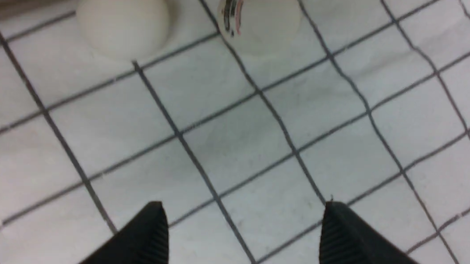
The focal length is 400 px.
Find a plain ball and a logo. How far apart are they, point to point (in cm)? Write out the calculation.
Plain ball: at (123, 14), depth: about 16.9 cm
Logo: at (232, 14), depth: about 18.2 cm
Gap across the image: about 4.6 cm
Depth gap = 18.2 - 16.9 = 1.3 cm
Straight-line distance = sqrt(gap across the image^2 + depth gap^2) = sqrt(4.6^2 + 1.3^2) = 4.8 cm
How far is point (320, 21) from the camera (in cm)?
22.5
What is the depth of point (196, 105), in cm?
20.2
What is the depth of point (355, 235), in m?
0.092
